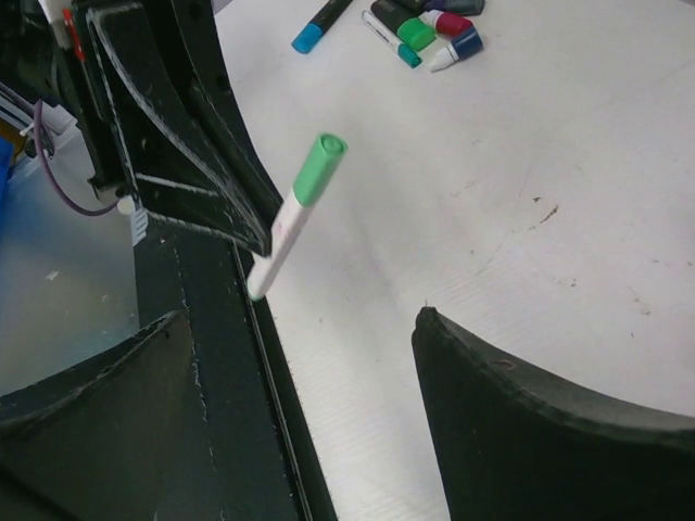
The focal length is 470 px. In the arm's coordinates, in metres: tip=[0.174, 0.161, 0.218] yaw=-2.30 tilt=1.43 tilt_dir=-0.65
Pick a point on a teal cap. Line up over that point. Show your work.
Teal cap: pixel (329, 149)
Where the gripper would land: (461, 428)
Gap right in the picture ~ 0.014 m (as if seen from straight overhead; perspective puts the point's pixel left of the landing spot)
Gap up in the picture ~ 0.062 m
Picture right, in the arm's axes = (cos(yaw), sin(yaw)) = (cos(-2.30), sin(-2.30)) = (-0.666, -0.746)
Picture up, in the arm's axes = (-sin(yaw), cos(yaw)) = (0.746, -0.666)
Move = gap right * picture right + gap up * picture up = 0.014 * (-0.666, -0.746) + 0.062 * (0.746, -0.666) = (0.037, -0.052) m
New position = tip + move = (0.174, 0.161) + (0.037, -0.052) = (0.211, 0.109) m
Length of the move = sqrt(0.037**2 + (-0.052)**2) = 0.064 m
Lined up to begin with (within 0.02 m)? 0.064 >= 0.02, so no
